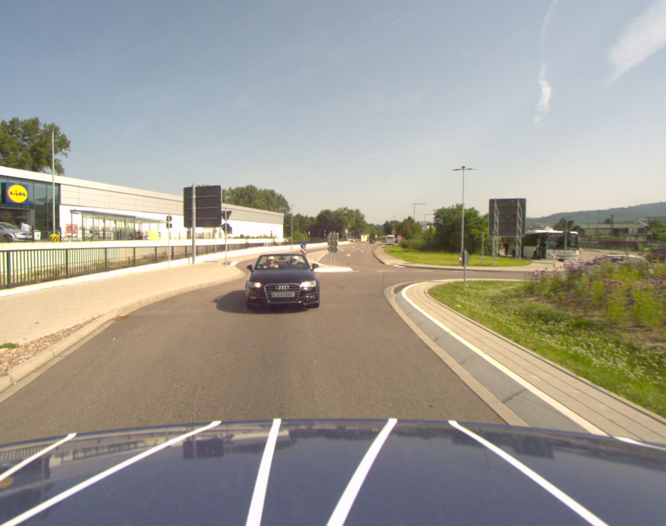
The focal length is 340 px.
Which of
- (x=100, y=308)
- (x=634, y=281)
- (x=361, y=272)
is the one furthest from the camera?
(x=361, y=272)

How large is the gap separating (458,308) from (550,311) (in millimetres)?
1916

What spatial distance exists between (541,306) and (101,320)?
10.3 meters

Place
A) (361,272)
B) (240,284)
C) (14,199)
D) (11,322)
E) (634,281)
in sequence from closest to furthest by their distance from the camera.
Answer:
(11,322) → (634,281) → (240,284) → (361,272) → (14,199)

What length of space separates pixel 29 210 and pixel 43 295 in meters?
29.5

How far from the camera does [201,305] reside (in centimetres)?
942

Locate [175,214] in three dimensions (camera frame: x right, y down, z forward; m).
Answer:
(-24.88, -7.51, 49.90)

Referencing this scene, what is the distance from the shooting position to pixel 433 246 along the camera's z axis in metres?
57.0

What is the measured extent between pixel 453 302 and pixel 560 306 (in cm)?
262

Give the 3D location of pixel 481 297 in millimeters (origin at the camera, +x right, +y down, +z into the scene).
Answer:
(4747, 1130, 12468)

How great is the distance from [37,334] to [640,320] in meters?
10.4

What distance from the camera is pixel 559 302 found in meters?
9.06

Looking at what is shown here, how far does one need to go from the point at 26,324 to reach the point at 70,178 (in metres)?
36.1

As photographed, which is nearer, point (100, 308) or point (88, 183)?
point (100, 308)

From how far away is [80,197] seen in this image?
33.9 meters

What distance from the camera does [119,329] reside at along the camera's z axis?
6.59 meters

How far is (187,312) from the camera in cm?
843

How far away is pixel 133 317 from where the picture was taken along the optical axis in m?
7.70

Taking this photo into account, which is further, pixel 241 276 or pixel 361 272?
pixel 361 272

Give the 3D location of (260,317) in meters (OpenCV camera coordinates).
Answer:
(-1.78, 1.27, 7.93)

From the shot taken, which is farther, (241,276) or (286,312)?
(241,276)

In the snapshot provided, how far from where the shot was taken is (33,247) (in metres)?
18.9

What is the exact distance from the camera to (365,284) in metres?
16.2
